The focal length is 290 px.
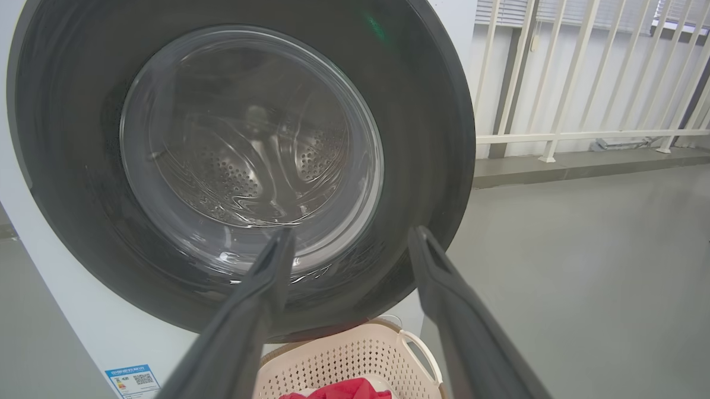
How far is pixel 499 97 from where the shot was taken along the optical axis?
148.8cm

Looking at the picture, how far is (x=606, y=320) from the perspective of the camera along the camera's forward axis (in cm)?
80.4

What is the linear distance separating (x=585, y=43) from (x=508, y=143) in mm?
584

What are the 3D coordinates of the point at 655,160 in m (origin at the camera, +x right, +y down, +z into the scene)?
(1.851, -0.240, 1.719)

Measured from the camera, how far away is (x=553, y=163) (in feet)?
5.388

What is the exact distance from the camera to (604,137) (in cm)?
170.1

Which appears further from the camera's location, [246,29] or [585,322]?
[585,322]

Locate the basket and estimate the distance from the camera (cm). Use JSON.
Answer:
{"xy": [352, 355], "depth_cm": 54.9}

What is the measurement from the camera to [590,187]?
1.733 metres

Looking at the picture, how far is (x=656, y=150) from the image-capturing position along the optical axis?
1819mm

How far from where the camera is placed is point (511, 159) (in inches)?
64.49

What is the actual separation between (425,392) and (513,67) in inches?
59.42

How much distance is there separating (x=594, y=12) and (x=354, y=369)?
1.865 m

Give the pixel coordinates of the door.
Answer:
(423, 130)

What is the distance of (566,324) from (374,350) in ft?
1.943

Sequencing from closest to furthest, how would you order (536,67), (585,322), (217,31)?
(217,31) < (585,322) < (536,67)

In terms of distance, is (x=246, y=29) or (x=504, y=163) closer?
(x=246, y=29)

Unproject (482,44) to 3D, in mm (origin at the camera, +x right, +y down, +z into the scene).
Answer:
(590, -721, 1347)

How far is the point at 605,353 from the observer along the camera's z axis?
2.294 feet
